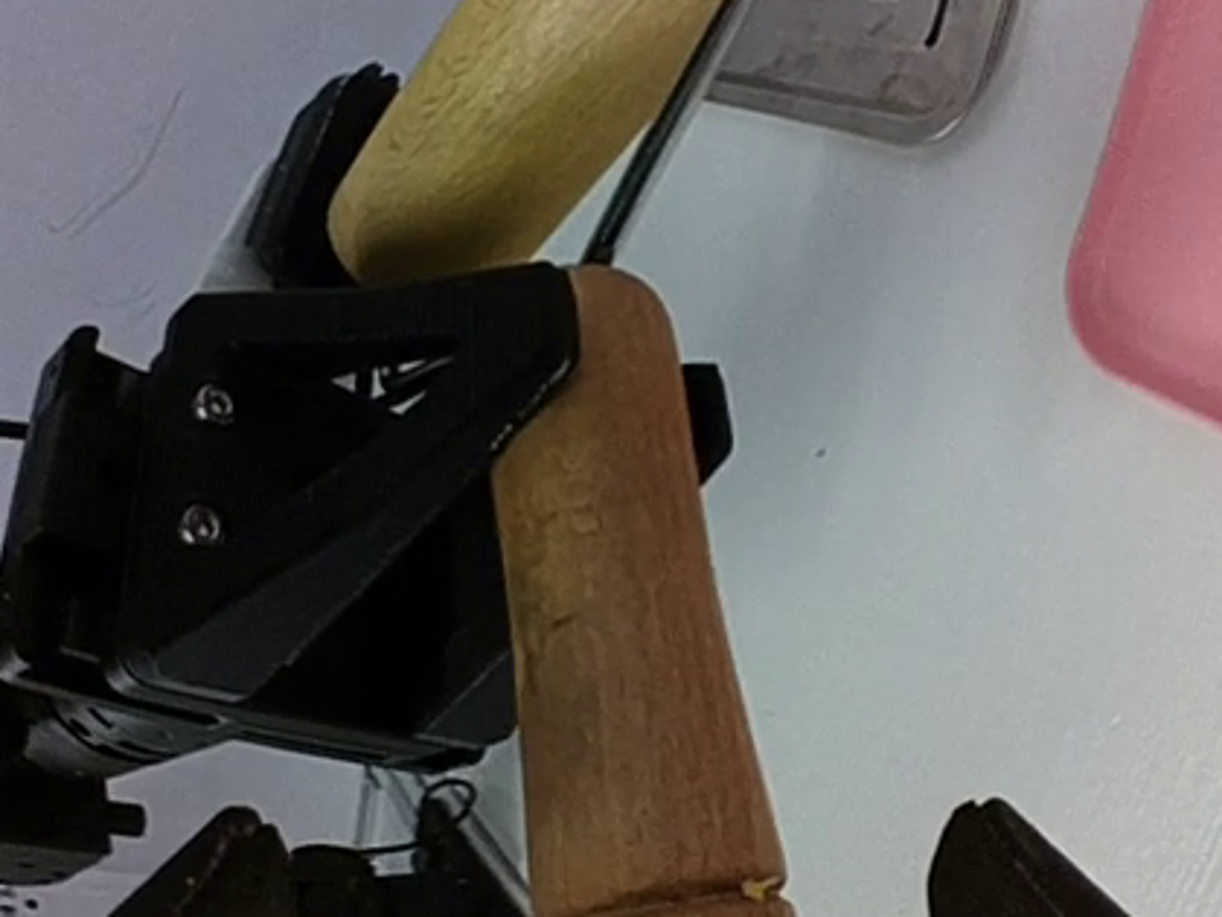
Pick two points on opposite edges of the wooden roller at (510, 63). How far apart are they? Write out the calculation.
Real size ≈ 3.8 cm
Edge pixels: (448, 20), (627, 144)
Size in the image = √((627 − 448)² + (144 − 20)²) = 218 px
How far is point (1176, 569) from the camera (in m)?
0.27
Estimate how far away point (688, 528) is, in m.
0.12
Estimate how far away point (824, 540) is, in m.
0.41
